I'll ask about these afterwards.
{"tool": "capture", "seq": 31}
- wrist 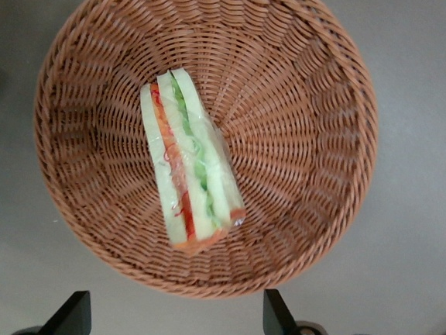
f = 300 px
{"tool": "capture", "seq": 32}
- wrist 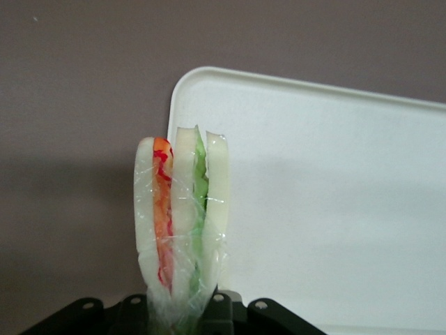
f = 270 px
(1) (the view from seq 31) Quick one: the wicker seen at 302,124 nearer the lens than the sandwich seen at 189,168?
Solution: No
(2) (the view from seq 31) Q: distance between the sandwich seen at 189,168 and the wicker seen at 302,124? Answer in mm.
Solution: 127mm
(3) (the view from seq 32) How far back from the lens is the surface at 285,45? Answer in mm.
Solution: 263mm
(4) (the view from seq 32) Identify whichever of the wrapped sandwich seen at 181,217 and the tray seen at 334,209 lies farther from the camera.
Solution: The tray
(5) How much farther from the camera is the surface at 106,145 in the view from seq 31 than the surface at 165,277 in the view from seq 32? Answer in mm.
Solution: 177mm
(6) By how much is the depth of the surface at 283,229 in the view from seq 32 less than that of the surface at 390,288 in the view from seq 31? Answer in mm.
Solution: 65mm
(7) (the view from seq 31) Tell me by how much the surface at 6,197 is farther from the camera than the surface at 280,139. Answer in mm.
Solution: 46mm
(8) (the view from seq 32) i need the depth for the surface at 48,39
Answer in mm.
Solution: 239mm
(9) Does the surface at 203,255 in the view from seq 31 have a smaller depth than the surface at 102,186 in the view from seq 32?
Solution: No
